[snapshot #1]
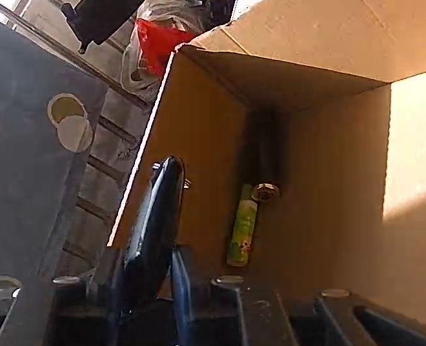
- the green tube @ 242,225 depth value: 15.4 in
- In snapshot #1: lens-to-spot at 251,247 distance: 15.3 in
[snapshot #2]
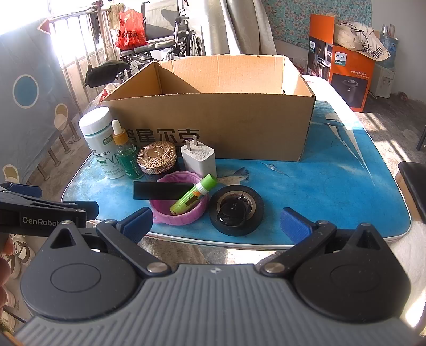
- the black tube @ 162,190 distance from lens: 9.3 in
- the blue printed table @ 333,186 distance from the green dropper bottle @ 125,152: 12.3 in
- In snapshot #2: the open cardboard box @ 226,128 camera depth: 10.9 in
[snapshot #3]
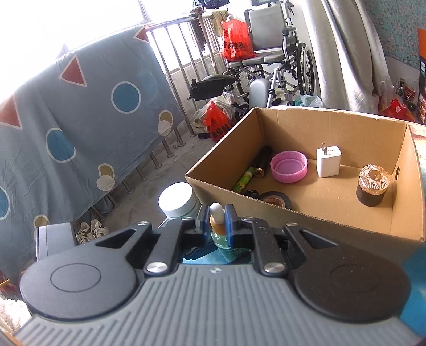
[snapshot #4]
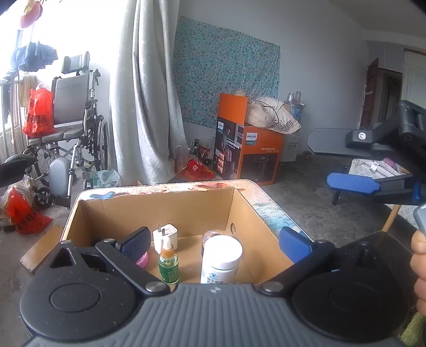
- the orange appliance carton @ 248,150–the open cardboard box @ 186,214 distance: 47.8 in
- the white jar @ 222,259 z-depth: 9.6 in
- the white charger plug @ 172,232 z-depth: 14.5 in
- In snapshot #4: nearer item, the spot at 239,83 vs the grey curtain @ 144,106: The grey curtain @ 144,106
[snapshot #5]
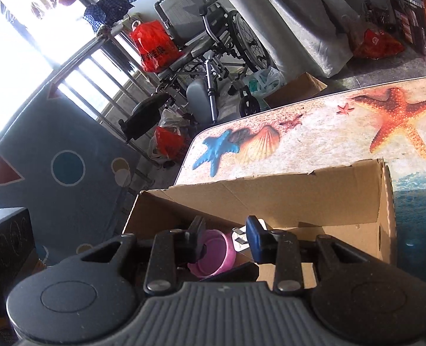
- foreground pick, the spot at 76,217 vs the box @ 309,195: The box @ 309,195
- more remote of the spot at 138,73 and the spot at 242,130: The spot at 138,73
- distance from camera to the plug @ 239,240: 9.8 in
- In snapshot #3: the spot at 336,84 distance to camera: 42.9 in
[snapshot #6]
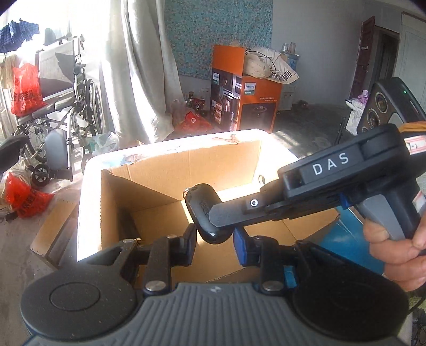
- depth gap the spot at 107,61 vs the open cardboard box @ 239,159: 19.6 in
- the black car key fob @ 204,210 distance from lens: 6.0 in
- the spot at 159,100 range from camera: 50.4 in
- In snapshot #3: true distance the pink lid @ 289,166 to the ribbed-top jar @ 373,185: 7.3 in
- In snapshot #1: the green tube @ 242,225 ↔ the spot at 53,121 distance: 47.6 in
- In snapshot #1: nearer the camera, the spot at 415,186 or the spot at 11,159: The spot at 415,186
